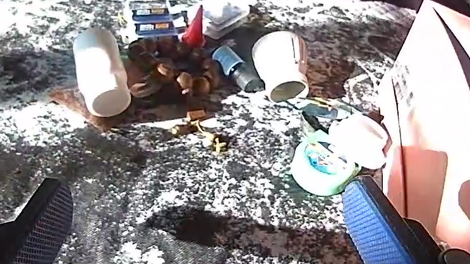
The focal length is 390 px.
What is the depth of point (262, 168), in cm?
32.5
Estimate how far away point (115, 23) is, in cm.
47.2
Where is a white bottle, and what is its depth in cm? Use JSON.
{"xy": [102, 81], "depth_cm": 31.6}
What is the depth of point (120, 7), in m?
0.501
